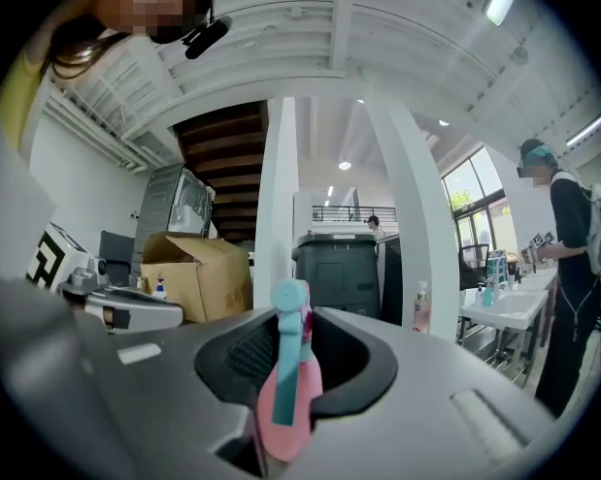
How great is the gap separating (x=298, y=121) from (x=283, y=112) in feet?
14.404

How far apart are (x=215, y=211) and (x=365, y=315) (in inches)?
100.20

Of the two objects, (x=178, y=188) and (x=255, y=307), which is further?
(x=178, y=188)

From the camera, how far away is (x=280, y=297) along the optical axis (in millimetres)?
82

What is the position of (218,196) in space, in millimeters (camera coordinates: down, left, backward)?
(-686, 1284, -2080)

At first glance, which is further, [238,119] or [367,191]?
[367,191]

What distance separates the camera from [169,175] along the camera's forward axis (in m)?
0.990

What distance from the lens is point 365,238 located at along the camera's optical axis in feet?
2.728

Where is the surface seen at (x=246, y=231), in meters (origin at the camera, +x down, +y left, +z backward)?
(-0.158, 0.991, -2.575)

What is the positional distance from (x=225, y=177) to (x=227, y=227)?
902mm

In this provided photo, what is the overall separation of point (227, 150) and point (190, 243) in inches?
60.37

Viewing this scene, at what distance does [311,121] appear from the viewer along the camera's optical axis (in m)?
4.218

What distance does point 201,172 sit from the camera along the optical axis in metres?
1.709

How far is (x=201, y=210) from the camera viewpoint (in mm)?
1291

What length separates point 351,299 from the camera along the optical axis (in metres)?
0.811

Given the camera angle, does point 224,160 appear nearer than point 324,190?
Yes

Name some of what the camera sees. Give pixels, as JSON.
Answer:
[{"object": "pink spray bottle", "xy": [289, 384]}]

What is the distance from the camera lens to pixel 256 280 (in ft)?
2.511
